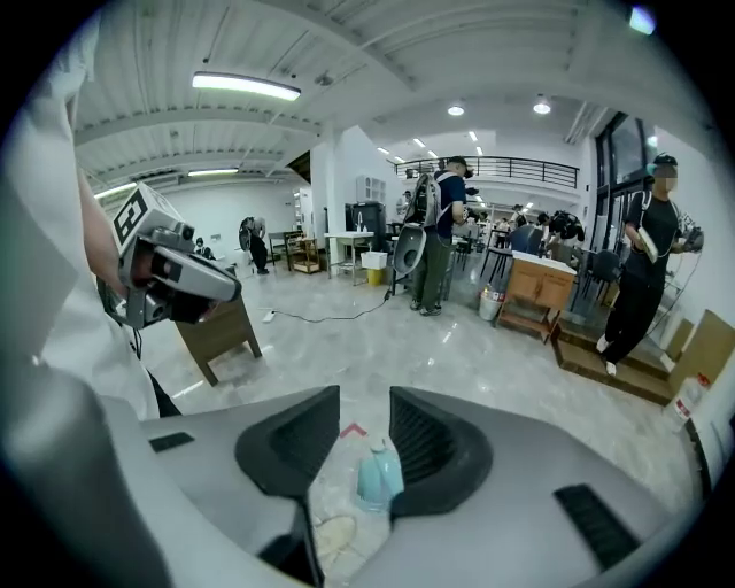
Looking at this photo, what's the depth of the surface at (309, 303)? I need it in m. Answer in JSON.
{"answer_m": 2.12}
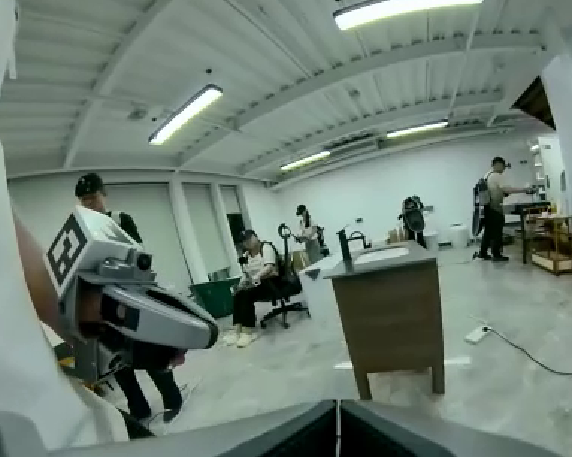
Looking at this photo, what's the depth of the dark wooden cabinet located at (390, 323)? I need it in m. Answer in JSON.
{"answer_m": 0.85}
